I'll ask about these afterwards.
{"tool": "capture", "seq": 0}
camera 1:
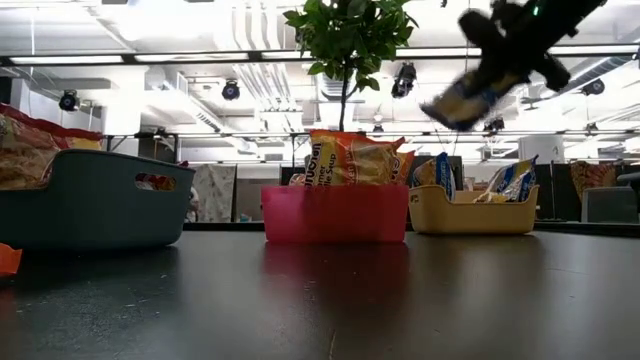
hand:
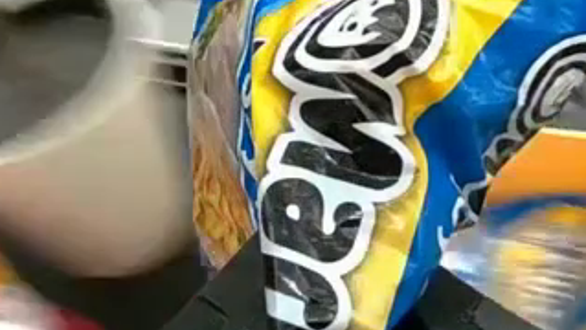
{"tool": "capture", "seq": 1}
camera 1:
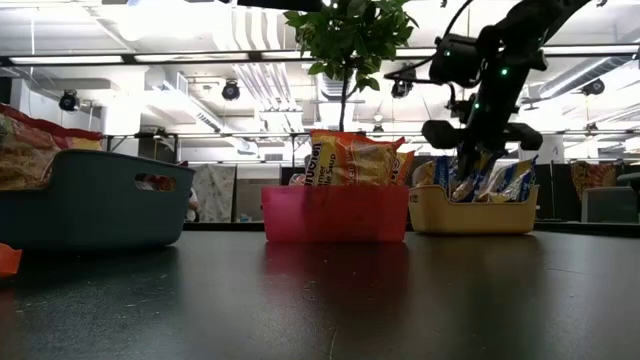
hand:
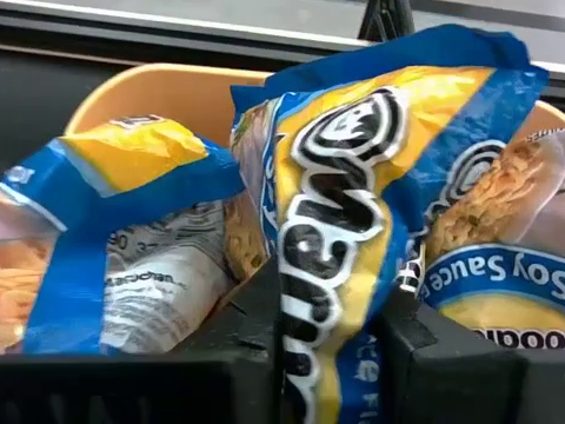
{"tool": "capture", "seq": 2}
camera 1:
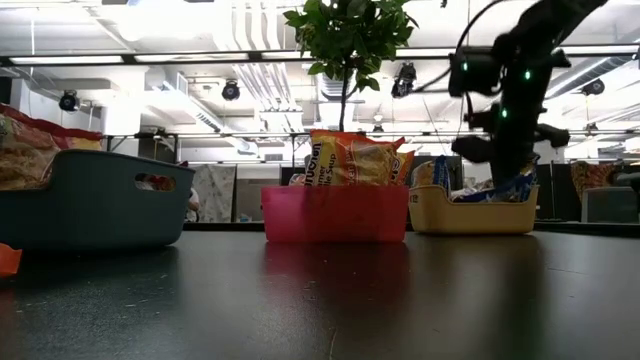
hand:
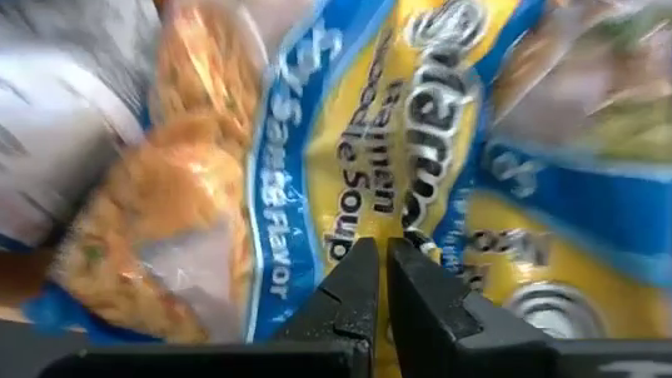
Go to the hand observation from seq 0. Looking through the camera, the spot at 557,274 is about 0.271 metres away.
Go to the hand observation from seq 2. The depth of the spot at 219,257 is 0.109 metres.
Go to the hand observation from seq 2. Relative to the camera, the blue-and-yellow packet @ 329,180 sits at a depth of 0.116 metres.
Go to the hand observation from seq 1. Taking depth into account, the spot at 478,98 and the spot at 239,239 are 0.073 metres apart.
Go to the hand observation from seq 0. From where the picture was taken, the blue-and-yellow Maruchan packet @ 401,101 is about 0.074 metres away.
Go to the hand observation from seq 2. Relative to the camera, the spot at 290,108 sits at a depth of 0.120 metres.
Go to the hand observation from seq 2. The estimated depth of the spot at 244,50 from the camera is 0.121 metres.
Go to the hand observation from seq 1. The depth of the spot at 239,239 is 0.117 metres.
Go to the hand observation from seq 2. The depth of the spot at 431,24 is 0.112 metres.
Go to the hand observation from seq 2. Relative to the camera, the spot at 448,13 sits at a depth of 0.112 metres.
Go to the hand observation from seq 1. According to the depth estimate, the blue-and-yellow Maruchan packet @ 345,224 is 0.073 metres from the camera.
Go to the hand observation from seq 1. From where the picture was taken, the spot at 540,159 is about 0.128 metres away.
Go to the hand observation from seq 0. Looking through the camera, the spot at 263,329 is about 0.068 metres away.
